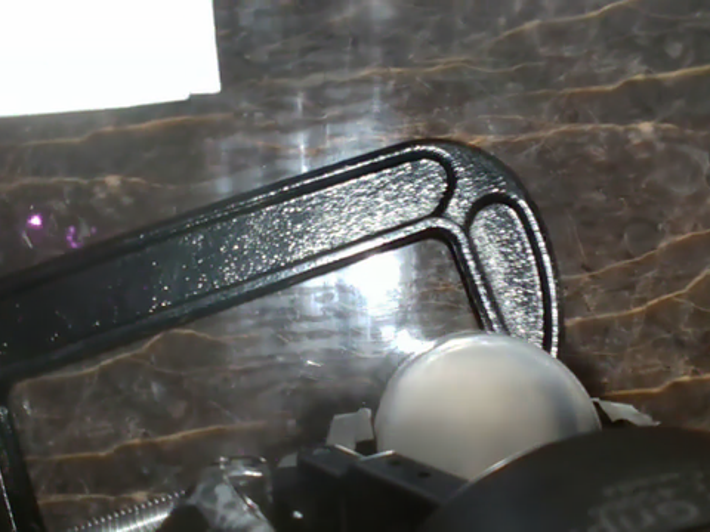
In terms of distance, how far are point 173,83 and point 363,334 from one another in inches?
5.93

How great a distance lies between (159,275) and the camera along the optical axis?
30.5 centimetres

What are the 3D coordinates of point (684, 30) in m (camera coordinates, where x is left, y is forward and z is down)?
(-0.162, 0.331, -0.116)

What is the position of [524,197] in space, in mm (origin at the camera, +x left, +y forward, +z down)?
(-78, 308, -32)

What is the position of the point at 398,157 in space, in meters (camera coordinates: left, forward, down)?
(-0.020, 0.311, -0.051)

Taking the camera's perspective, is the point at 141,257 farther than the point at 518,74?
No

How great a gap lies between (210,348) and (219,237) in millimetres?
52

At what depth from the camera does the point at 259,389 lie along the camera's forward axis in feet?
1.020

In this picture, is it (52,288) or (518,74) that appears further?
(518,74)

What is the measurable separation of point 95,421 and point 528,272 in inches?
8.24

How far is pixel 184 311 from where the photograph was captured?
30.4 centimetres

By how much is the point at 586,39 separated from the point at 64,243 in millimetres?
269

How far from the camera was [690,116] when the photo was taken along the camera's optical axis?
1.074 feet

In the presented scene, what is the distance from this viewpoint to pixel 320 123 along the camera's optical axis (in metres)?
0.323

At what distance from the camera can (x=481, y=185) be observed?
30.9cm

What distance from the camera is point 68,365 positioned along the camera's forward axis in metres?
0.310

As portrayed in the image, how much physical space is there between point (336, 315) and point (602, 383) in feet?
0.424

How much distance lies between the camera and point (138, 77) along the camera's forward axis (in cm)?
32.3

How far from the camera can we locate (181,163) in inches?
12.59

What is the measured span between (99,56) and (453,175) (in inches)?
7.00
